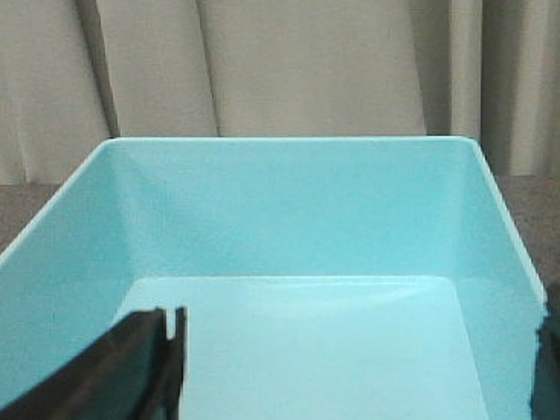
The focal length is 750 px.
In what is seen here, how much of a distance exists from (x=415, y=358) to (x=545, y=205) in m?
0.242

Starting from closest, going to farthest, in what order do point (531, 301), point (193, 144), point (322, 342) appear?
point (531, 301), point (322, 342), point (193, 144)

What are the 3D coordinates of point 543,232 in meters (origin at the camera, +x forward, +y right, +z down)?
(0.562, 0.203, 0.018)

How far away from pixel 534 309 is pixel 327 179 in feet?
0.703

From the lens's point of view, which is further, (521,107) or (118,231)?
(521,107)

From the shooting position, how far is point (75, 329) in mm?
428

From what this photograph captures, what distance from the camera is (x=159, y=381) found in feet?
0.356

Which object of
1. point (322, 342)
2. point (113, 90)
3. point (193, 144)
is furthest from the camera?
point (113, 90)

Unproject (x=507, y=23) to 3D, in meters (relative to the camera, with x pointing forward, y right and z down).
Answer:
(0.639, 0.200, -0.164)

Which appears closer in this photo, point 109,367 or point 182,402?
point 109,367

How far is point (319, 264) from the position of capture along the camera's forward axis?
20.20 inches

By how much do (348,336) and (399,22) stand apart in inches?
11.46

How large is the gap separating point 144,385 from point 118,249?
40.3cm

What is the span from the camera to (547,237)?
0.554 metres

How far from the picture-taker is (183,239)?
0.514 meters

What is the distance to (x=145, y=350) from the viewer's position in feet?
0.338

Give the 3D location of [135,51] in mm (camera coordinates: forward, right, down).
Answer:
(620, -117, -130)

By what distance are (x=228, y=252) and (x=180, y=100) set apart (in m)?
0.179

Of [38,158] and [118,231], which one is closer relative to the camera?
[118,231]

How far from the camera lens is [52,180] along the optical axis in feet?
2.285

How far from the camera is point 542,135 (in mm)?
671

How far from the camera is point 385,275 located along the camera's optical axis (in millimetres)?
511

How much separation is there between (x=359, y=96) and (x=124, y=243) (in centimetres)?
24.9
